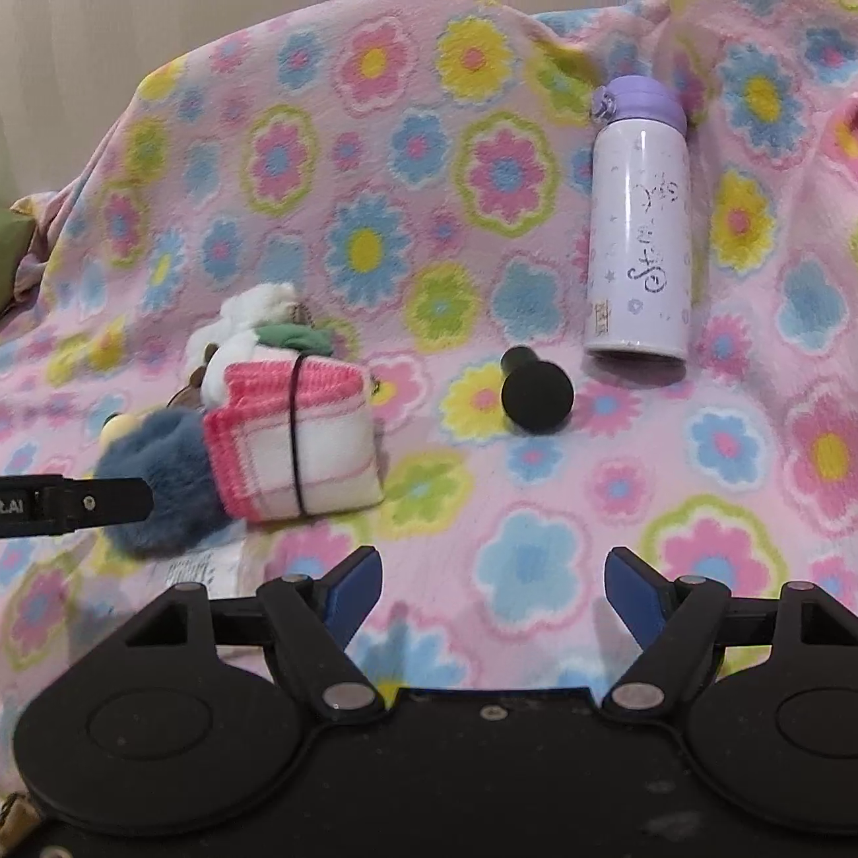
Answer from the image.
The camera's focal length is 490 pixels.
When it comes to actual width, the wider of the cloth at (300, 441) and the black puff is the cloth.
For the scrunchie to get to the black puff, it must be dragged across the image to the right.
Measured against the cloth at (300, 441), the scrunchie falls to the left in the image.
